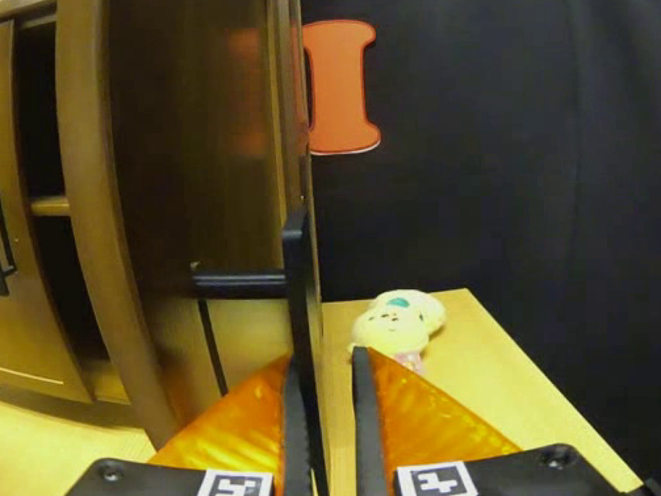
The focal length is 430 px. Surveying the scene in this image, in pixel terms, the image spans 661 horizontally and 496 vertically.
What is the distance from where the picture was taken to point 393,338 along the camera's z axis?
0.699m

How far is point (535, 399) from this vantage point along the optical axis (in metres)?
0.554

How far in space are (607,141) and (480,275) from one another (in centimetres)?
48.0

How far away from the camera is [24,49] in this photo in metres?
0.322

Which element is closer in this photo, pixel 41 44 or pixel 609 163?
pixel 41 44

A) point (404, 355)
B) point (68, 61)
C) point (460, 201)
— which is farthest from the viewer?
point (460, 201)

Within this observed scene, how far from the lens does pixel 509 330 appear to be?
1046 mm

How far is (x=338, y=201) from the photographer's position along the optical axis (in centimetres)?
94.4

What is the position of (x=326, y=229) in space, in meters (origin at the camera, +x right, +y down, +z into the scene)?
(-0.009, -0.047, 0.969)

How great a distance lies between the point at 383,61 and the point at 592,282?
79.8cm

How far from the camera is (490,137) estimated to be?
0.878m

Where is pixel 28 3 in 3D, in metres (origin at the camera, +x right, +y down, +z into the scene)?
(-0.316, -0.267, 0.276)

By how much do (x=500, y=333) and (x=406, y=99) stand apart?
592mm

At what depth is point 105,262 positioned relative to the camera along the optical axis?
110mm

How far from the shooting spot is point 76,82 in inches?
3.56

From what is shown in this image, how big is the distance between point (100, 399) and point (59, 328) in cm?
14.3

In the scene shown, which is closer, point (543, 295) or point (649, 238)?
point (649, 238)

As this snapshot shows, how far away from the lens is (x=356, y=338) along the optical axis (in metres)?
0.729

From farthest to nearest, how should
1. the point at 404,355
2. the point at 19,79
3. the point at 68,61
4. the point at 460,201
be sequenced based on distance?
1. the point at 460,201
2. the point at 404,355
3. the point at 19,79
4. the point at 68,61

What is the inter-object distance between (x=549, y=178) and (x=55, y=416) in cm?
115.4

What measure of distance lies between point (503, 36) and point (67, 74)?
0.971 m

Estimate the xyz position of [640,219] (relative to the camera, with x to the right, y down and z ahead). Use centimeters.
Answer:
(70.1, -3.5, 76.5)

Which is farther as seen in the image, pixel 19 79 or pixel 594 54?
pixel 594 54
